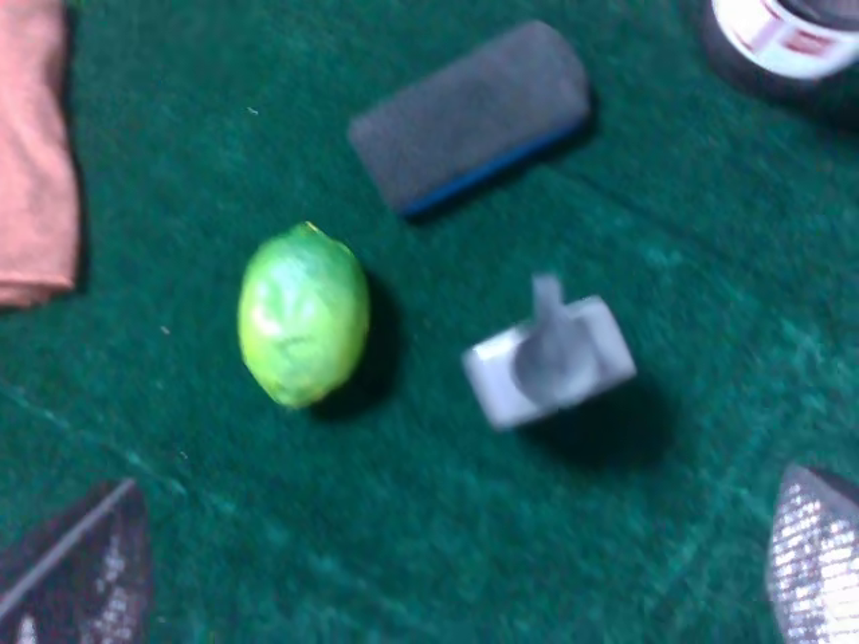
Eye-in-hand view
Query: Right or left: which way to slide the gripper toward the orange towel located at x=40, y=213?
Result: left
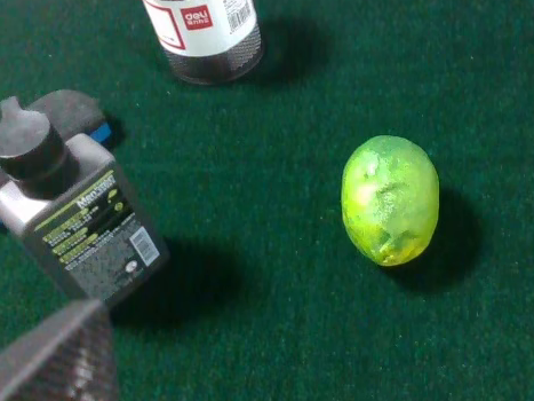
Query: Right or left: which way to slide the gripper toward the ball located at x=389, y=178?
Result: right
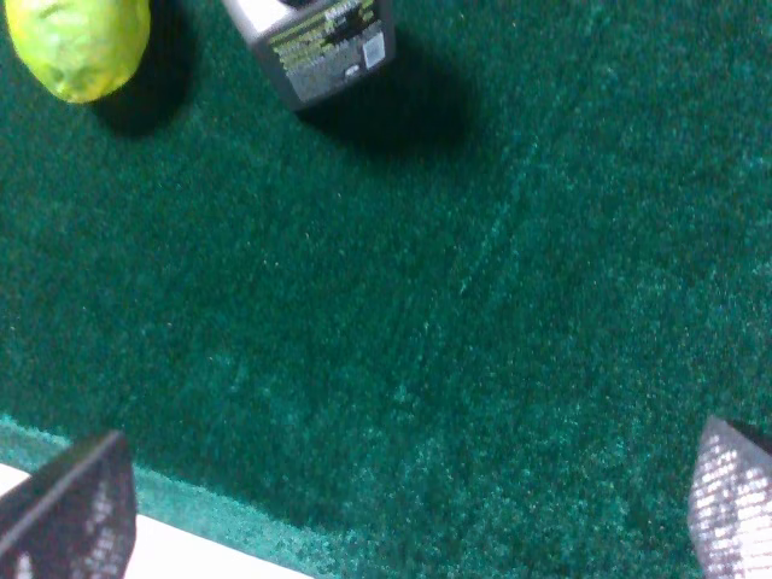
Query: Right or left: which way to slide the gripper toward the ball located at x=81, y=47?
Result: left
